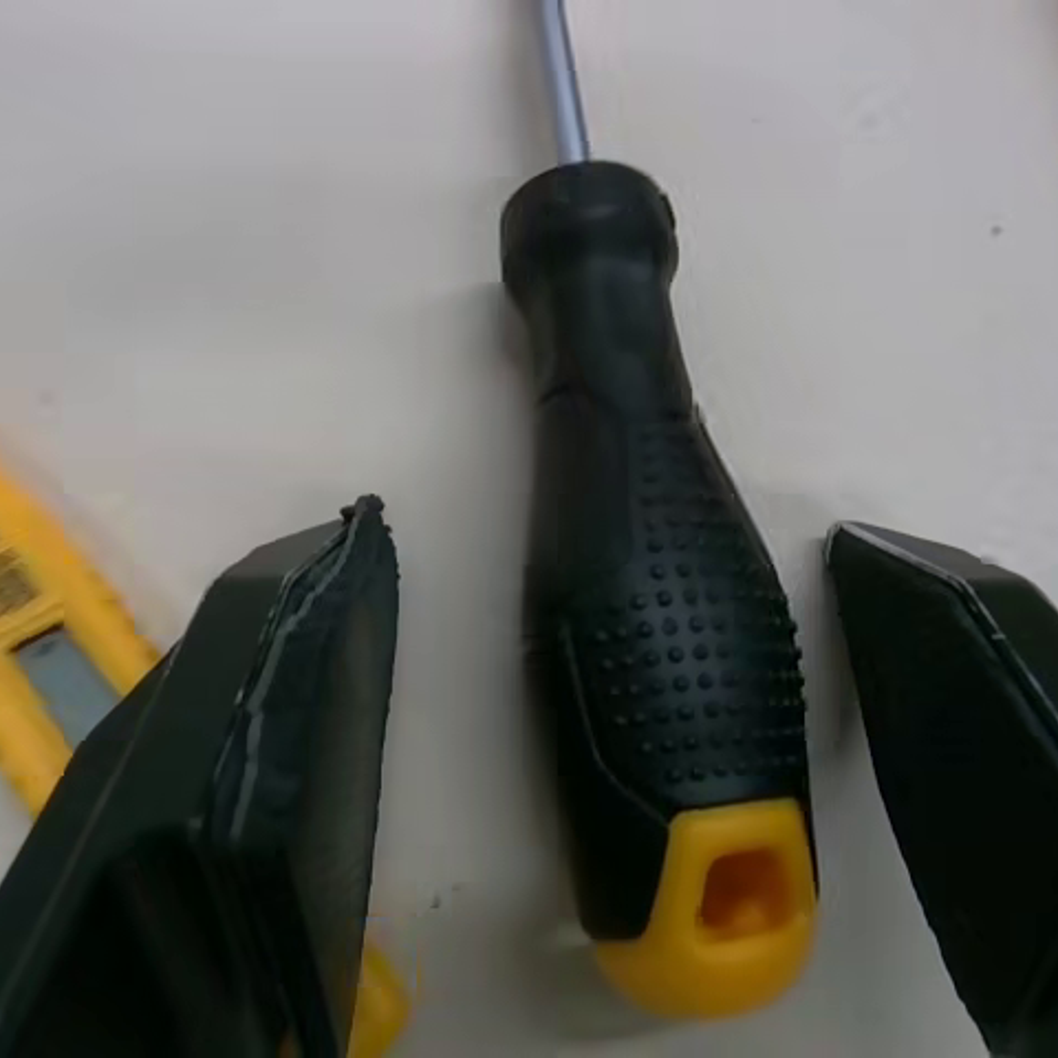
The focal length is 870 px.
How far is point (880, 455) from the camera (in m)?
0.11
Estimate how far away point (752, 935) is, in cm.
7.7
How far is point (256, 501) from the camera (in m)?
0.10
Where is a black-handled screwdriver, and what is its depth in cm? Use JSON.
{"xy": [664, 662], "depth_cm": 7.9}
